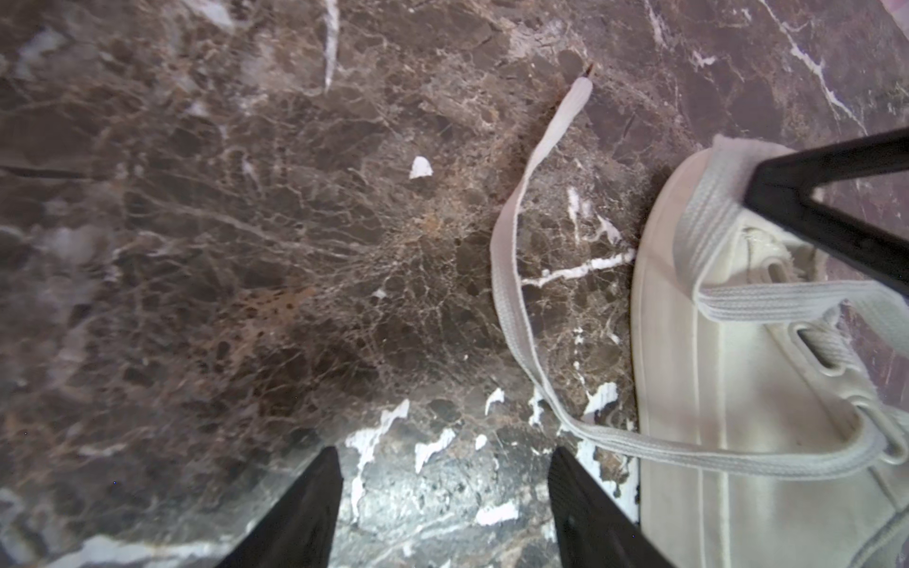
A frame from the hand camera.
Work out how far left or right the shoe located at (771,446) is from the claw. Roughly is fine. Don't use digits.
fifteen centimetres to the right
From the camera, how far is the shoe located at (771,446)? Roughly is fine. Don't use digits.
fourteen centimetres
